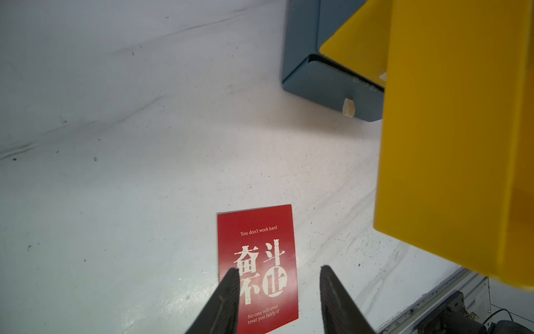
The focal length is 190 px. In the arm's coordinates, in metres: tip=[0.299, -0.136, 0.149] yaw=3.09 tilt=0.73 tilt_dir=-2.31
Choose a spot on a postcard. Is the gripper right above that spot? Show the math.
Postcard: pixel (257, 260)
Going straight down, the gripper lands at: (216, 224)
Offset right in the image ≈ 0.048 m
Offset up in the image ≈ -0.046 m
Image right, in the arm's axes = (cos(yaw), sin(yaw)) = (cos(3.09), sin(3.09)) = (-0.999, 0.052)
Image up, in the arm's axes = (-sin(yaw), cos(yaw)) = (-0.052, -0.999)
Move = offset right · image right + offset up · image up = 0.048 · (-0.999, 0.052) + (-0.046) · (-0.052, -0.999) = (-0.046, 0.048) m
Target = tip + move = (0.299, -0.136) + (-0.046, 0.048) = (0.253, -0.088) m
Length of the move = √((-0.046)² + 0.048²) = 0.066 m
Lined up (within 0.02 m)? 0.066 ≥ 0.02, so no
